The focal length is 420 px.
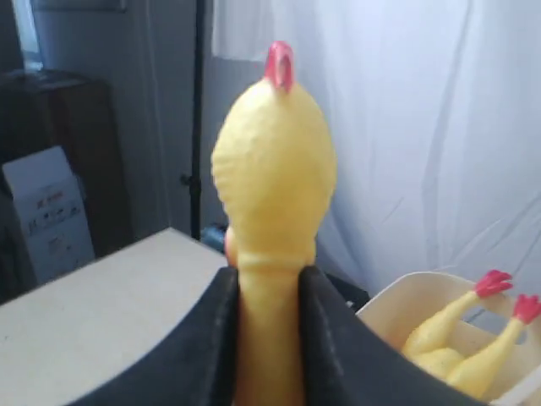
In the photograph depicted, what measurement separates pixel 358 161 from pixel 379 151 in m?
0.051

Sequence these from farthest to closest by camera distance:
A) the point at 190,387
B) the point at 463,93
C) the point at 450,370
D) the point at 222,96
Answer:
the point at 222,96 → the point at 463,93 → the point at 450,370 → the point at 190,387

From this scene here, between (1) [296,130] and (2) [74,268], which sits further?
(2) [74,268]

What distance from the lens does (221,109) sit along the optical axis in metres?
1.039

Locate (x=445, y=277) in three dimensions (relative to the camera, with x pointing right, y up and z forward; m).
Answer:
(0.206, -0.108, 0.491)

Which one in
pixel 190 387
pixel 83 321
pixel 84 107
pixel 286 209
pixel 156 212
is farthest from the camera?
pixel 156 212

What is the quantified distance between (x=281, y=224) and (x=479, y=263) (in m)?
0.621

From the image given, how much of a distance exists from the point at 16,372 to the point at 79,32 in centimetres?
107.5

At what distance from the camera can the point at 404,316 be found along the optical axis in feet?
1.552

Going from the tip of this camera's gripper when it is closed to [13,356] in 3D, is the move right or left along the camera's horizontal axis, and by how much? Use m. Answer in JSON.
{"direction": "left", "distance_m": 0.346}

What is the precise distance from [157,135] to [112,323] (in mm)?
708

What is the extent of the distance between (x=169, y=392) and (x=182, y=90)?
43.37 inches

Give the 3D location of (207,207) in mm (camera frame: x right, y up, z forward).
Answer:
(-178, -66, 1199)

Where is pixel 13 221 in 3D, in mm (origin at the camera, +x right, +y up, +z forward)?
(-659, -94, 1086)

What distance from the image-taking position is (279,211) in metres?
0.102

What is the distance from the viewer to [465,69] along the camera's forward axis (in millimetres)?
566

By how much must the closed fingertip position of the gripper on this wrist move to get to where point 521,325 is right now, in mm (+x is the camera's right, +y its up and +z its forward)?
(254, -109, 301)

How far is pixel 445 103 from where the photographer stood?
0.598 m

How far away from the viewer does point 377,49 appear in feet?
2.146

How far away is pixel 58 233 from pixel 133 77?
0.490 metres

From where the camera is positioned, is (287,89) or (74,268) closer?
(287,89)

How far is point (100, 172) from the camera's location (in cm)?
131.7

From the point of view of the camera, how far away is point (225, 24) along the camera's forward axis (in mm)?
950

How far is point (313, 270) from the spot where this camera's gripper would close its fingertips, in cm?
2.1

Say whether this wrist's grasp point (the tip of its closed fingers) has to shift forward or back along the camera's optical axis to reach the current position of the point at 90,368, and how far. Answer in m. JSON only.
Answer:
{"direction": "forward", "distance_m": 0.431}

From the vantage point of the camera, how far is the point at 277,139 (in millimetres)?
102

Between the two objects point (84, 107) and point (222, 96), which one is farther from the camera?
point (84, 107)
